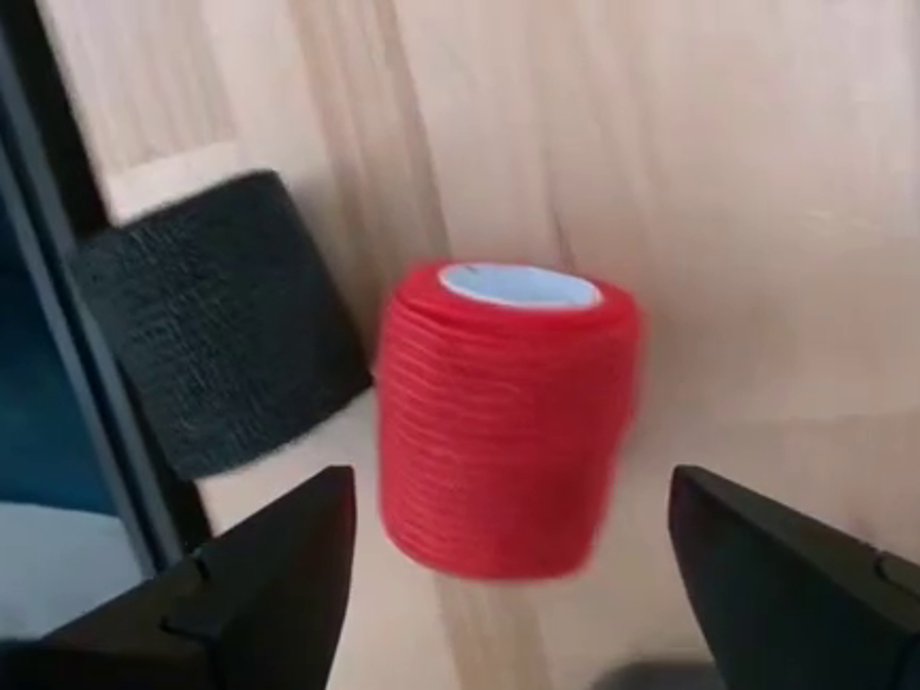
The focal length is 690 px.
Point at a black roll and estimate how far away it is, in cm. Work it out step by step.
Position in the image: (207, 288)
Endpoints: (166, 207), (285, 443)
Apparent size = sqrt((285 - 166)^2 + (443 - 207)^2) = 264 px
Actual size: about 4.8 cm
Distance = focal length * actual size / apparent size = 690 * 4.8 / 264 = 12.5 cm
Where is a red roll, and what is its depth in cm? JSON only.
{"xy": [510, 343], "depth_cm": 10.3}
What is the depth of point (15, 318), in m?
0.507
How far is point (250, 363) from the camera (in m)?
0.131
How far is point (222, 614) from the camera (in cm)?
6.2
